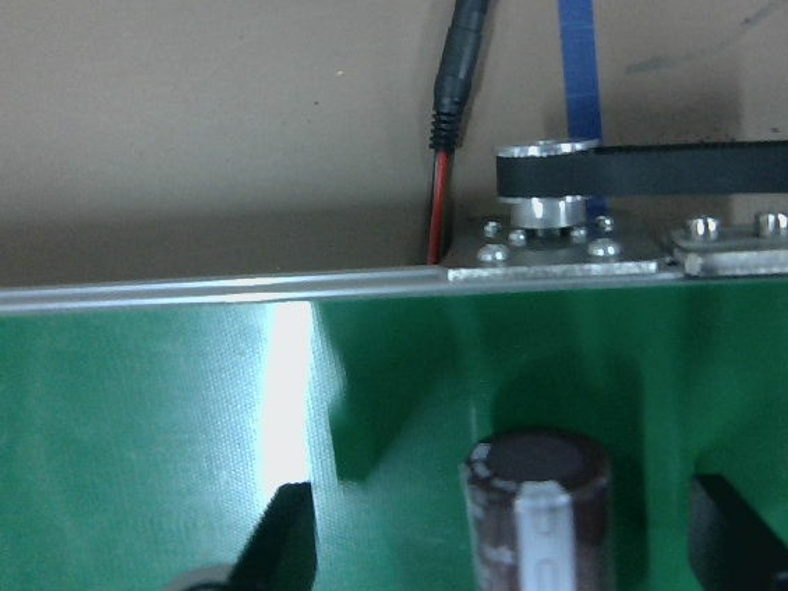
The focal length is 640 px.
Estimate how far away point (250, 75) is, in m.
0.205
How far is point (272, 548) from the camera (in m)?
0.117
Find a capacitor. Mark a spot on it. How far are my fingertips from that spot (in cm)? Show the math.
Where the fingertips would meet: at (498, 494), depth ≈ 16.0 cm
Capacitor: at (537, 485), depth ≈ 12.7 cm
Ahead = object depth - fingertip depth = 12.7 - 16.0 = -3.3 cm
Right of the fingertips ≈ 0.5 cm
Down from the fingertips ≈ -1.4 cm
Distance = sqrt(ahead^2 + right^2 + down^2) = sqrt((-3.3)^2 + 0.5^2 + (-1.4)^2) = 3.6 cm
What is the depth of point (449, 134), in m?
0.194
